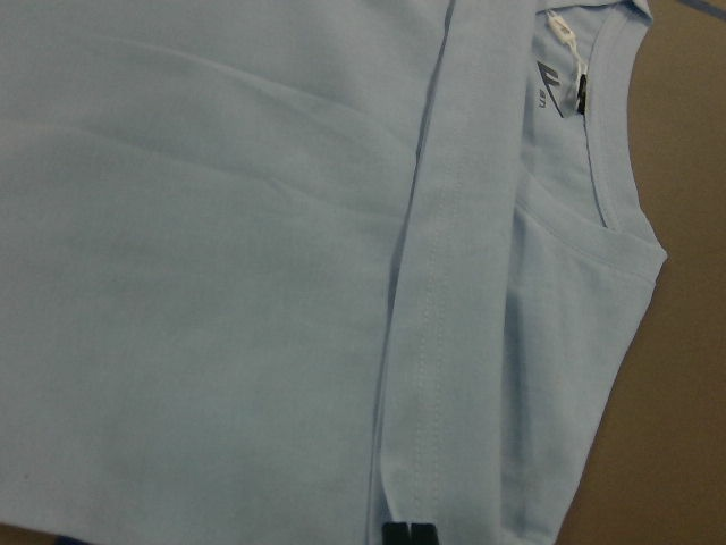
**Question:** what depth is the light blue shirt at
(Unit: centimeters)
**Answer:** Close to 21.3 cm.

